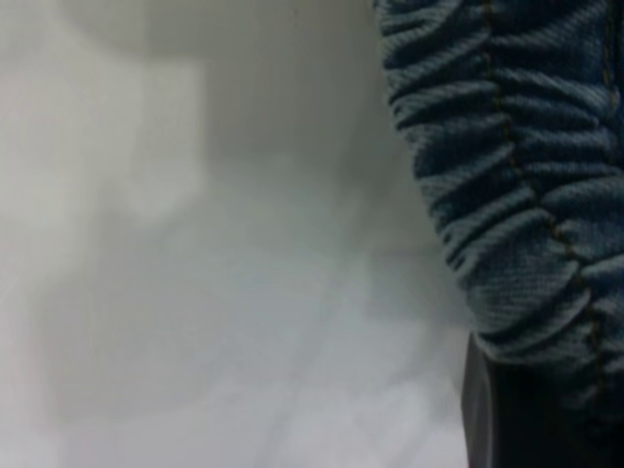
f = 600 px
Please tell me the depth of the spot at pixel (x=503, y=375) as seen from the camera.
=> 10.6 centimeters
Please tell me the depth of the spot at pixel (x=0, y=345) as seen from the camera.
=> 15.8 centimeters
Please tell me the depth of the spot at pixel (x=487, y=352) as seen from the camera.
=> 11.2 centimeters
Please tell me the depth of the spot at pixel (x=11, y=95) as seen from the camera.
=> 14.0 centimeters
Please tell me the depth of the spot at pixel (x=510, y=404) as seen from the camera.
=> 9.7 centimeters
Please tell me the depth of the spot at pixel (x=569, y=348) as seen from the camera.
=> 11.0 centimeters
